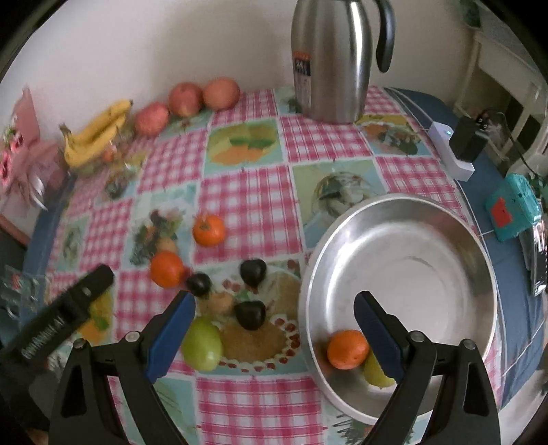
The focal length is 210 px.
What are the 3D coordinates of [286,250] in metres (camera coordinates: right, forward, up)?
(0.014, 0.217, -0.015)

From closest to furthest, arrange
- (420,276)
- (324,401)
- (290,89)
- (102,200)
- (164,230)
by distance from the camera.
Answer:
(324,401) < (420,276) < (164,230) < (102,200) < (290,89)

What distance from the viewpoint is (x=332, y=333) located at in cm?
17.4

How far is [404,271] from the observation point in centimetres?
19.0

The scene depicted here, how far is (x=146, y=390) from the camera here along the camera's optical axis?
0.042 metres

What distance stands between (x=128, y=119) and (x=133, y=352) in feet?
1.623

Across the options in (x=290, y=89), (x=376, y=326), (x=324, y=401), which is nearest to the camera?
(x=376, y=326)

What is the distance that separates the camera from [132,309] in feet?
0.676

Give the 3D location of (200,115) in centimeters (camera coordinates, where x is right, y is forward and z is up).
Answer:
(-14.9, 36.0, 24.6)

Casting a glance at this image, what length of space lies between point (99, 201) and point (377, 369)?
0.477 meters

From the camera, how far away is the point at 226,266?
21.7 cm

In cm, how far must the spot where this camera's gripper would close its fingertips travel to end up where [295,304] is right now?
7.3

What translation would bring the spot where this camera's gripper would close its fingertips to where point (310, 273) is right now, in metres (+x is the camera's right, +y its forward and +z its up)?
(0.030, 0.042, 0.005)

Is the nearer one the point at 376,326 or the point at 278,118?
the point at 376,326

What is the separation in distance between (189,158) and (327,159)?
209 millimetres

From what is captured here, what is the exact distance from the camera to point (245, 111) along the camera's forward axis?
338mm

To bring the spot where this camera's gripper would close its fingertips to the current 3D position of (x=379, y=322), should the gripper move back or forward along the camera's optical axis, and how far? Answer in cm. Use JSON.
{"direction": "back", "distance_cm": 5.1}

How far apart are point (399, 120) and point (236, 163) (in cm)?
30.2

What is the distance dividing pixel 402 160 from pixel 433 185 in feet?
0.191

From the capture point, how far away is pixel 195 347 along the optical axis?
6.07 inches

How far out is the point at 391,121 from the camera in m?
0.291

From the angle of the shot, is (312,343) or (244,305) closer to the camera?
(312,343)

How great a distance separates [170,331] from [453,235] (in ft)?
0.908

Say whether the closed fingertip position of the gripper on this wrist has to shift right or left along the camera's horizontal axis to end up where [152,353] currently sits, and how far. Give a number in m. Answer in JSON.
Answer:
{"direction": "left", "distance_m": 0.047}

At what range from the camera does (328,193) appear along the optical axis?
240mm

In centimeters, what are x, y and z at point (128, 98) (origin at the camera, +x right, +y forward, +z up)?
(-33.5, 31.9, 31.8)
